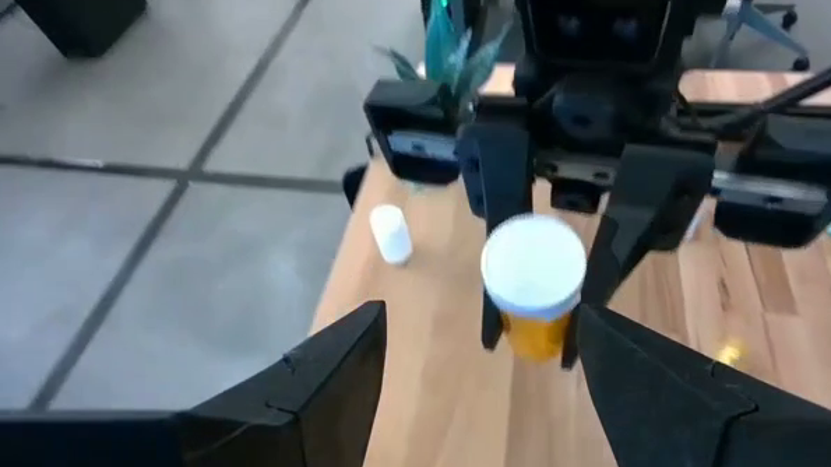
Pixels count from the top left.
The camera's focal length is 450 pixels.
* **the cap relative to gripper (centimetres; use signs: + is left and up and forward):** (-1.1, 1.2, 0.9)
